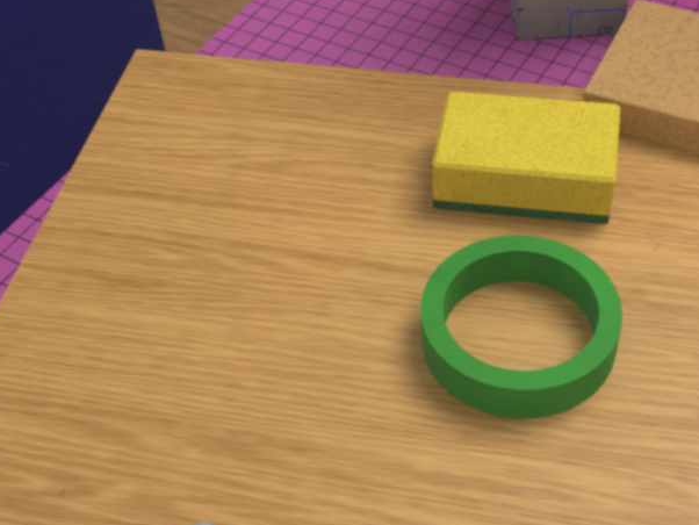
Q: Depth estimate for the surface at (593, 156), please. Use a full sentence.
A: From where the picture was taken, the surface at (593, 156) is about 58.9 centimeters away.
Q: Guess how far the sponge @ (526, 157) is from the lens. Use a full sentence.
A: Along the camera's viewing axis, the sponge @ (526, 157) is 59.1 centimeters out.
Q: Between the surface at (498, 76) and the surface at (642, 522), what's closest to the camera? Use a full sentence.
A: The nearer to the camera, of the surface at (498, 76) and the surface at (642, 522), is the surface at (642, 522).
Q: Range to the surface at (597, 387)? Use a full sentence.
A: In this image, the depth of the surface at (597, 387) is roughly 52.5 centimeters.
Q: Where along the depth axis is the surface at (289, 220), counting from the camera? Use a full sentence.
A: In this image, the depth of the surface at (289, 220) is roughly 62.1 centimeters.
